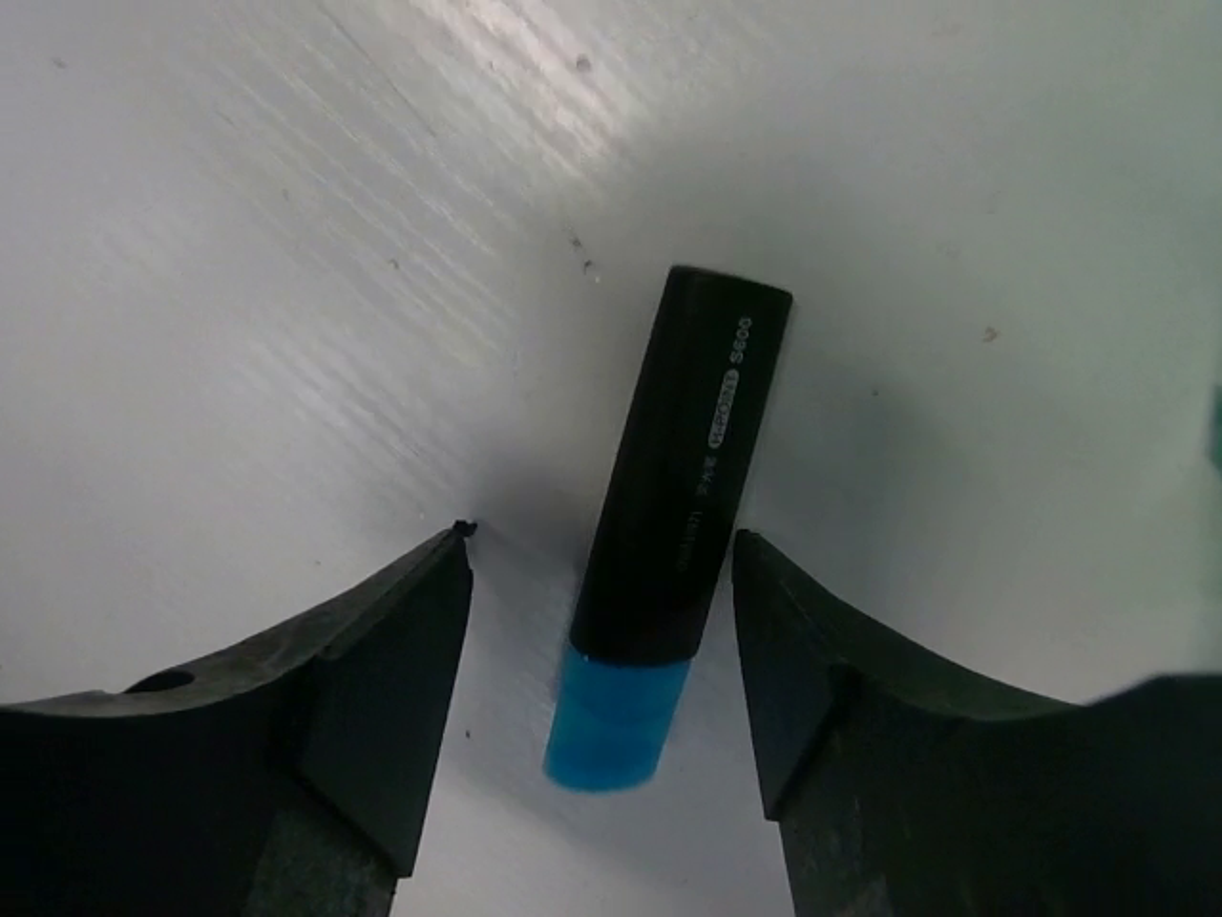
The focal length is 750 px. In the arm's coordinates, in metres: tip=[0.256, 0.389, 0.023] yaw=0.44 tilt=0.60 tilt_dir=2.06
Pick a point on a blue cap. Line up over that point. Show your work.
Blue cap: at (613, 707)
Going straight down, the gripper lands at: (598, 549)
Error right in the picture ≈ 0.004 m
Error up in the picture ≈ -0.029 m
Picture right, in the arm's axes = (cos(yaw), sin(yaw)) = (cos(0.44), sin(0.44)) = (0.905, 0.426)
Picture up, in the arm's axes = (-sin(yaw), cos(yaw)) = (-0.426, 0.905)
Move = error right * picture right + error up * picture up = 0.004 * (0.905, 0.426) + (-0.029) * (-0.426, 0.905) = (0.016, -0.025) m
Target = tip + move = (0.256, 0.389) + (0.016, -0.025) = (0.272, 0.364) m
Length of the move = sqrt(0.016^2 + (-0.025)^2) = 0.030 m
Lined up before the move (within 0.02 m)? 0.030 >= 0.02, so no
